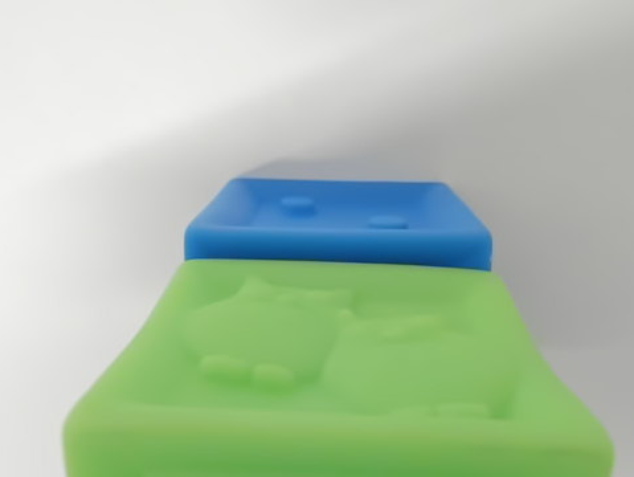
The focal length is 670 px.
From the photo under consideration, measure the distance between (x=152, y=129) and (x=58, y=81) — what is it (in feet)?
0.074

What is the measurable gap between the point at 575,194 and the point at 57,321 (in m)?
0.131

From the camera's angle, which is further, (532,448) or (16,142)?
(16,142)

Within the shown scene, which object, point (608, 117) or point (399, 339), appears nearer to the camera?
point (399, 339)

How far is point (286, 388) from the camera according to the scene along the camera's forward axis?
0.076 m

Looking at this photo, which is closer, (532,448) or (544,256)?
(532,448)

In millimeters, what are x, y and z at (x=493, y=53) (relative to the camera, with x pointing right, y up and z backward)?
(39, 41, -151)

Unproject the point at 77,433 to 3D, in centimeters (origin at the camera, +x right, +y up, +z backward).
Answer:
(-2.4, -2.0, -6.8)

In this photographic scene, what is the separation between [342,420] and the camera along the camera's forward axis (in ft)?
0.227

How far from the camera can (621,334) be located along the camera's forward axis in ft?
0.549

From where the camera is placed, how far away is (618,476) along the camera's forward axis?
17.8 cm

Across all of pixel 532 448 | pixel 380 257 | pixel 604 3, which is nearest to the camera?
pixel 532 448

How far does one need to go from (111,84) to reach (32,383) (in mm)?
80

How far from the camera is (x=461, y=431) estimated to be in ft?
0.223

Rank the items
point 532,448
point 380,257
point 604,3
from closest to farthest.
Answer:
point 532,448, point 380,257, point 604,3

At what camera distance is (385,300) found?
9.5 centimetres

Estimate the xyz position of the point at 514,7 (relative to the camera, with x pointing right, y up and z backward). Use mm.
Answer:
(43, 51, -148)

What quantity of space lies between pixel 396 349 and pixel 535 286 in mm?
94

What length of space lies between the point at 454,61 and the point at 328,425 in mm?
106

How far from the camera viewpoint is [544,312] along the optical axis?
16.7 centimetres

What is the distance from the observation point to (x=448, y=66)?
0.152m

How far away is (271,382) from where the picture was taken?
0.076 meters

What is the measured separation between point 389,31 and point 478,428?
0.105 m
